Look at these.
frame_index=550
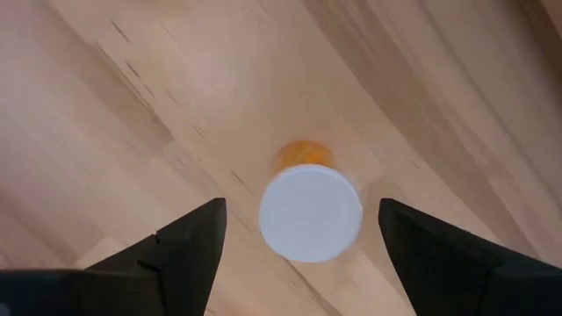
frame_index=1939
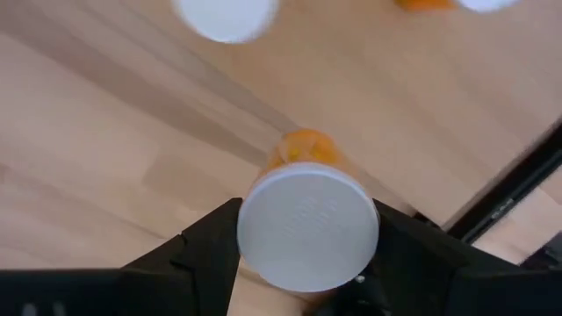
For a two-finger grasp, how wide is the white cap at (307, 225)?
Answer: 44 millimeters
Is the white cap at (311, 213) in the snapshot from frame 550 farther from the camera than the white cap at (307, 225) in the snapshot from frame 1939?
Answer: yes
